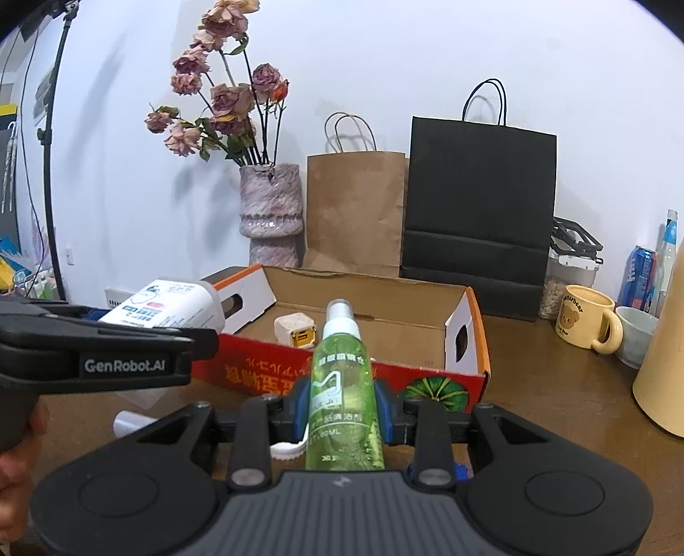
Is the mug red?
No, the mug is yellow.

Given the tray located at <428, 371> and the point at <296, 278>, return the one farther from the camera.
the point at <296, 278>

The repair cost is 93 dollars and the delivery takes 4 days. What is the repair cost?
The repair cost is 93 dollars.

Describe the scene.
A gripper holds a green bottle with a white cap above a brown table, in front of an open red cardboard box. Behind the box are a vase of flowers, a brown paper bag and a black paper bag against a white wall. A yellow mug, a pale bowl and a blue can are on the right, and another gripper reaches in from the left.

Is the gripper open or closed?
Closed around a bottle

how far the small white cube located at <295, 328> from the green spray bottle located at <342, 394>
A rough figure will do.
~0.27m

In the actual world, the point at <296, 278> is how far from the point at <270, 174>? A rough figure will do.
~0.22m

What depth would a depth sensor at the camera report for the green spray bottle located at <342, 394>? A rough figure will do.
~0.12m

